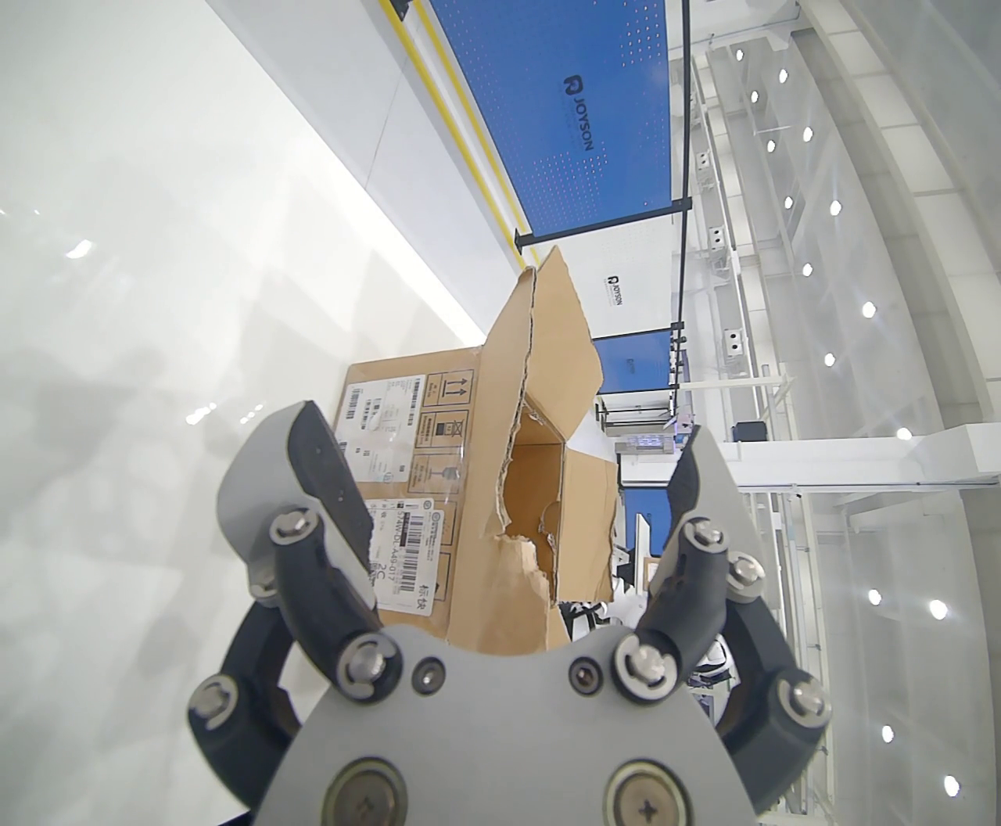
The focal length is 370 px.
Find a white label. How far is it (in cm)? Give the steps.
Position in the image: (377, 425)
Endpoints: (367, 481), (384, 380)
Size in pixels = sqrt((384 - 367)**2 + (481 - 380)**2) = 102 px
Real size ~ 9.7 cm
Distance from the camera = focal length * real size / size in pixels = 370 * 9.7 / 102 = 35.2 cm
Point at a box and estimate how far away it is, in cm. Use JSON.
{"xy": [425, 431], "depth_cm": 31.7}
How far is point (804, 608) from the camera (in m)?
6.55
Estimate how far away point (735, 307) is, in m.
7.48
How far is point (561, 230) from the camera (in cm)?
256.1
